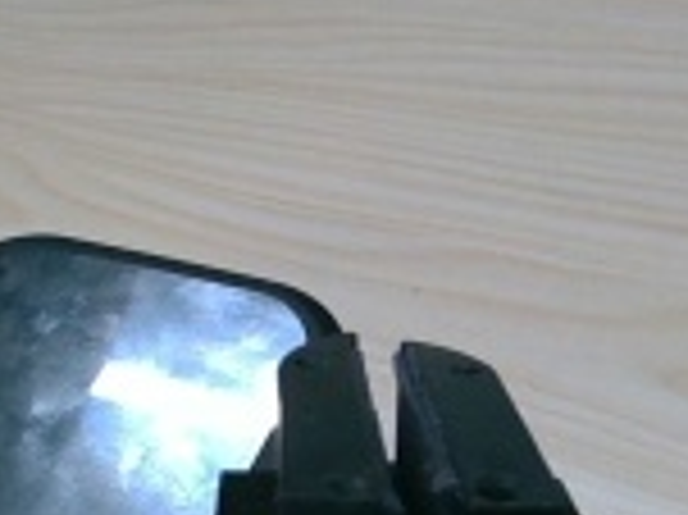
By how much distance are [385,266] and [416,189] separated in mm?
33

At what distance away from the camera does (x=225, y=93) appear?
354mm

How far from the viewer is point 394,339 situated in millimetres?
254

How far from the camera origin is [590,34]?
0.344 meters

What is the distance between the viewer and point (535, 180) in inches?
11.51

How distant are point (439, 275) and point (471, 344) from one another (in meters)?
0.026

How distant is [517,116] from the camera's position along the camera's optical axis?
0.316 meters

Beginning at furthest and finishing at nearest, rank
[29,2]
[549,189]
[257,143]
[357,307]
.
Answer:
[29,2] → [257,143] → [549,189] → [357,307]

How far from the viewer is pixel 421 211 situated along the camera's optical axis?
29.0 centimetres

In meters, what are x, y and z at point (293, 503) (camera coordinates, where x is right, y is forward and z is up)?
(-0.004, 0.075, -0.019)

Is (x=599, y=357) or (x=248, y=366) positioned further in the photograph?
(x=599, y=357)

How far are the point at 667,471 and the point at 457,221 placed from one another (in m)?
0.098

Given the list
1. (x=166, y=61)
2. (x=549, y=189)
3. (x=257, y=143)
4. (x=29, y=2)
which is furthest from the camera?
(x=29, y=2)

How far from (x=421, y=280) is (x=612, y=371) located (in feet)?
0.190

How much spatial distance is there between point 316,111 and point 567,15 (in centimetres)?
9.5

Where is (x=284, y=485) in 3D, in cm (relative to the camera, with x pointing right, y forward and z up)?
(-0.5, 7.6, -1.8)

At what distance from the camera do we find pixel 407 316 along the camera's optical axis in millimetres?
260

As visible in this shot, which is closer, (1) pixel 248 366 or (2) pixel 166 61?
(1) pixel 248 366

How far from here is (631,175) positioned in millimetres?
287

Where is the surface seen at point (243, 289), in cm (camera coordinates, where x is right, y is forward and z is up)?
(-1.4, 13.9, -0.5)

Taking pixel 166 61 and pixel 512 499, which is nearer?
pixel 512 499

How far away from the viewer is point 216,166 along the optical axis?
0.323 metres

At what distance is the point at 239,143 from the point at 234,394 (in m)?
0.219
